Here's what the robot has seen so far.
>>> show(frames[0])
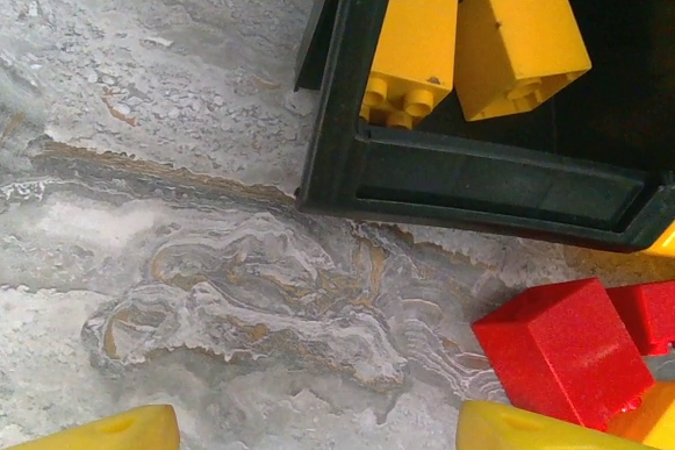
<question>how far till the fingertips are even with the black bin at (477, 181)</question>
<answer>That'd be 6.2 centimetres.</answer>
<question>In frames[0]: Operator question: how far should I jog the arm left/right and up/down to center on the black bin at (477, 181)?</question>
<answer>Roughly 4.8 centimetres to the right and 3.4 centimetres up.</answer>
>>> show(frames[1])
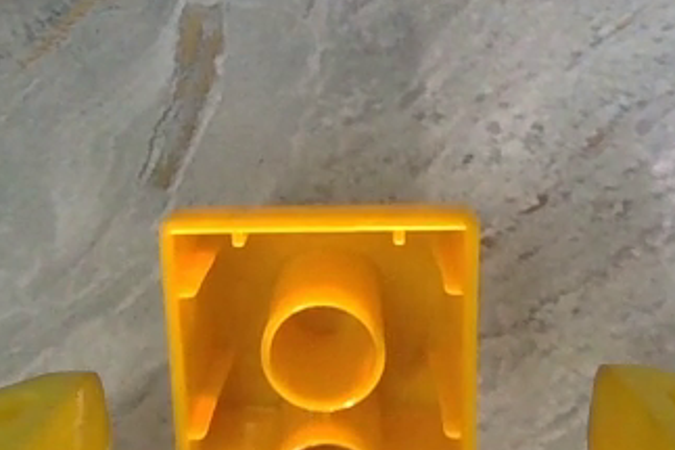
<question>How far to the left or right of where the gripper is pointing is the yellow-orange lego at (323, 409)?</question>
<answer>0.2 centimetres to the left to line up with the yellow-orange lego at (323, 409).</answer>
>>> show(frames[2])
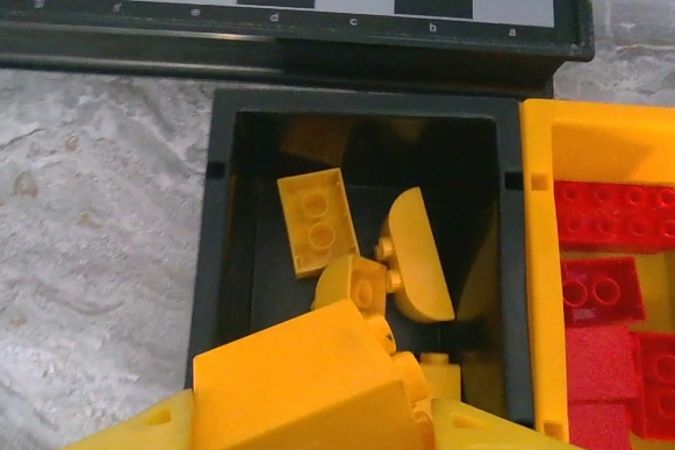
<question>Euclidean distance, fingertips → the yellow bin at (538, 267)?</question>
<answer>About 11.2 centimetres from the yellow bin at (538, 267).</answer>
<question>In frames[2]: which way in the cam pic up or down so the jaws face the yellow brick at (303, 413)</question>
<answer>Up, as the camera sees it.</answer>
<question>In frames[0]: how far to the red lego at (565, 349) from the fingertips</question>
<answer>The gap is 9.0 centimetres.</answer>
